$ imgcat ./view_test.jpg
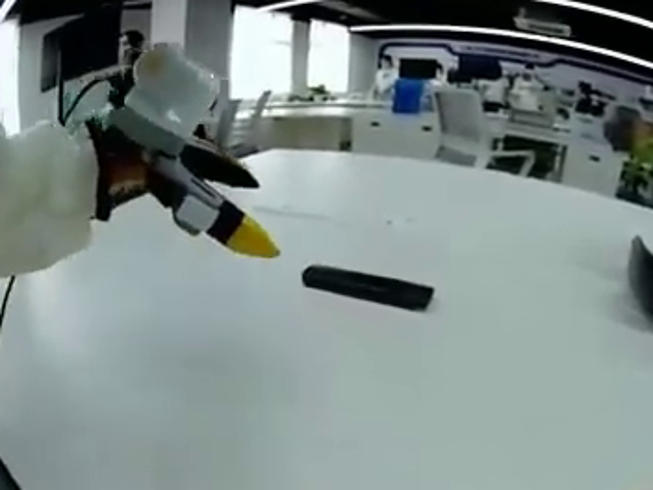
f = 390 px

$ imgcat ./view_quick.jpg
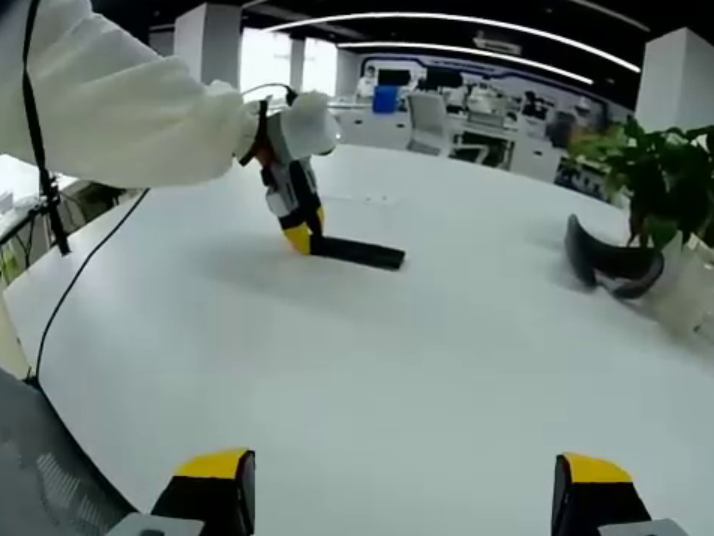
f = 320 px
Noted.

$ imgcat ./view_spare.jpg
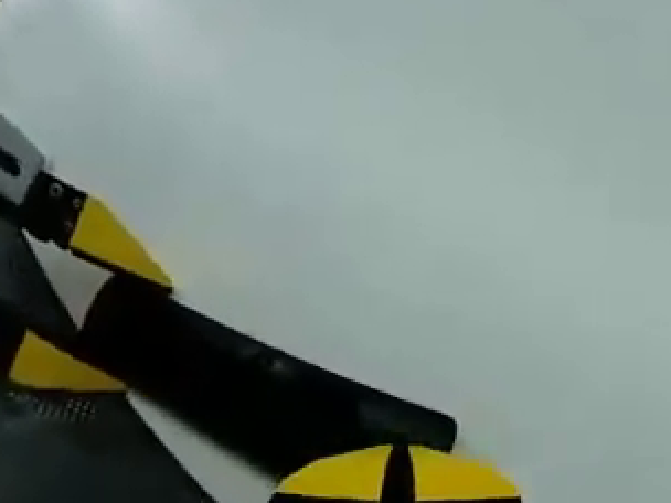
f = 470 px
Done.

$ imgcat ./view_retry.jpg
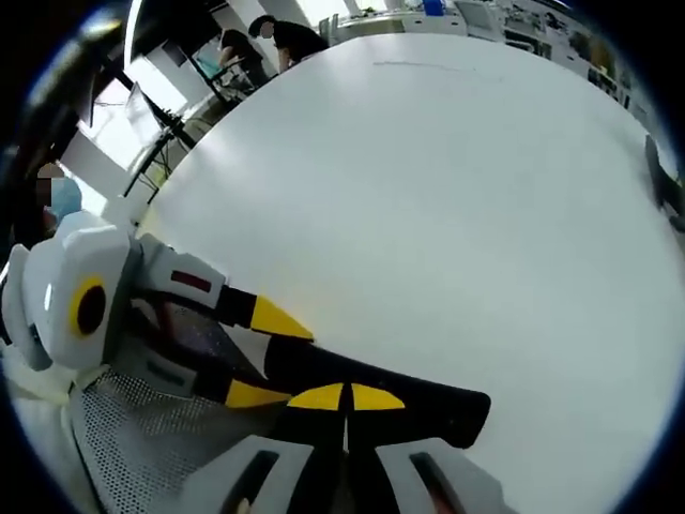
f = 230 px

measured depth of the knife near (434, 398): 0.104 metres
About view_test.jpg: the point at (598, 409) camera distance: 0.236 metres
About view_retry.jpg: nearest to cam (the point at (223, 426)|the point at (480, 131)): the point at (223, 426)
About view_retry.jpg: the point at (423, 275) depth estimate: 0.152 metres
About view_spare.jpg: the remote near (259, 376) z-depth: 0.151 metres
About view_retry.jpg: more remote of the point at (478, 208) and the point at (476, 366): the point at (478, 208)
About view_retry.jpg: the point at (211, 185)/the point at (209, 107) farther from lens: the point at (209, 107)
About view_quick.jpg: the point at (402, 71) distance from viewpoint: 4.333 metres
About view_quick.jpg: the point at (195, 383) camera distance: 0.242 metres
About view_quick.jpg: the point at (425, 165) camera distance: 0.888 metres
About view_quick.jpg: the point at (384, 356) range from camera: 0.274 metres
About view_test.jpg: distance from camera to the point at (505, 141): 2.262 metres
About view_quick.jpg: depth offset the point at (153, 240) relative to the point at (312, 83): -4.484 metres
